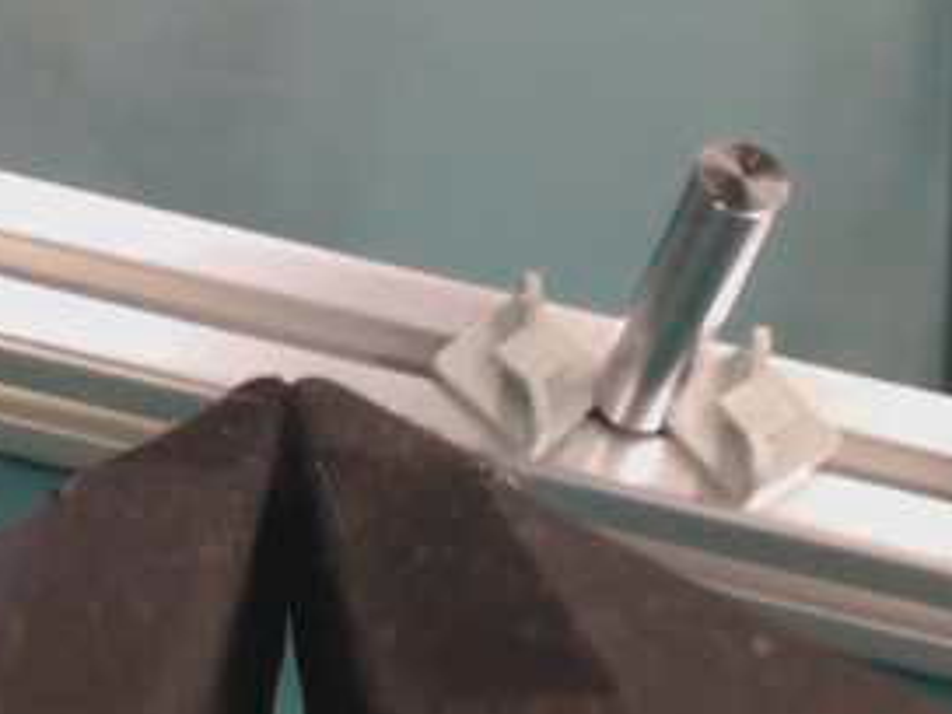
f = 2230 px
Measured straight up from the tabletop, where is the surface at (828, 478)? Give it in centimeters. 2.5 centimeters.
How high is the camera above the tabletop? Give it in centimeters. 29.1 centimeters.
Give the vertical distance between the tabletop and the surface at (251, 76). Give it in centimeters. 0.0 centimeters.
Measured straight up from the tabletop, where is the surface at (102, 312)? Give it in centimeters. 2.4 centimeters.
